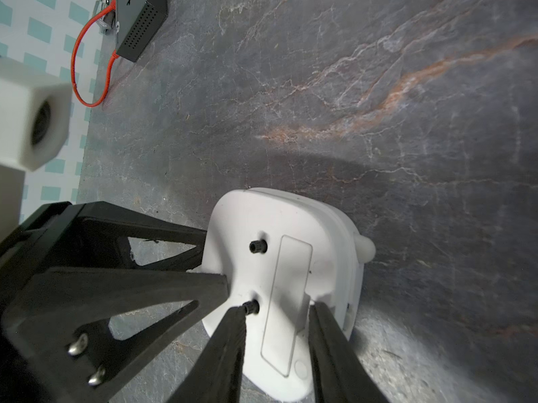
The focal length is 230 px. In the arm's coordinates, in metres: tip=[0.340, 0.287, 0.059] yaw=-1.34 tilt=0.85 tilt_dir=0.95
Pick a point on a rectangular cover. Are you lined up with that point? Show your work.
Rectangular cover: pixel (291, 279)
Spot straight below the gripper: (292, 315)
Offset right in the image ≈ 0.000 m
Offset up in the image ≈ 0.016 m
Image right, in the arm's axes = (cos(yaw), sin(yaw)) = (cos(-1.34), sin(-1.34)) = (0.229, -0.973)
Image up, in the arm's axes = (-sin(yaw), cos(yaw)) = (0.973, 0.229)
Move = offset right × image right + offset up × image up = 0.000 × (0.229, -0.973) + 0.016 × (0.973, 0.229) = (0.016, 0.004) m
New position = tip + move = (0.340, 0.287) + (0.016, 0.004) = (0.356, 0.291) m
Length of the move = √(0.016² + 0.004²) = 0.016 m
Lined up (within 0.02 m)? 0.016 < 0.02, so yes
